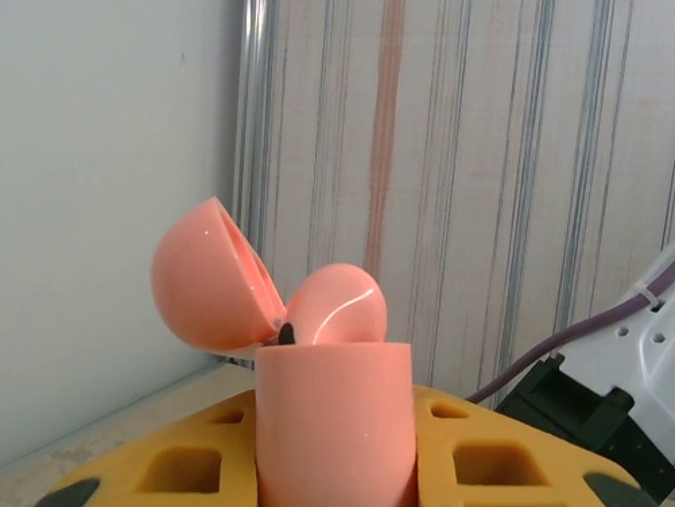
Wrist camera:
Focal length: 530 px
The z-distance from the camera to the pink charging case at pixel <334, 442> is 6.7 cm.
In the real scene, the pink charging case at pixel <334, 442> and the surface at <569, 246> are separated by 74.7 cm, point to point.
The lid at pixel <213, 278> lies at roughly 9.6 cm from the camera.
Along the camera's viewing axis, the surface at <139, 62> is 76.9 cm out.
